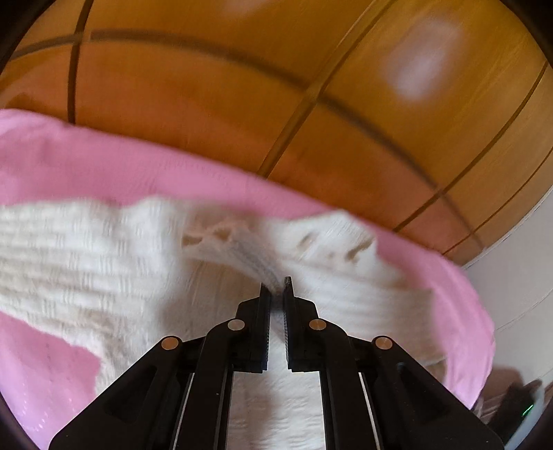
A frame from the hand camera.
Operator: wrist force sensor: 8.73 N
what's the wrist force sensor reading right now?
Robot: the wrist force sensor reads 8.73 N.
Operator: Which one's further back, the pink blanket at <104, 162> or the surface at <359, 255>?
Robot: the surface at <359, 255>
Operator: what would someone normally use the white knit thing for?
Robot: it's a piece of clothing, so it's normally worn on the body.
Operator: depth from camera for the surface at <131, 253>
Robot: about 15.7cm
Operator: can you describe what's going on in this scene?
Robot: a black gripper is reaching over a white knit garment, with some of the fabric bunched up near its fingertips. the garment is spread out on a pink surface, and there's a brown, wood-like surface with dark lines behind it.
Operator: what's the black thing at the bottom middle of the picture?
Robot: it's the robot's own gripper, with two dark fingers coming together.
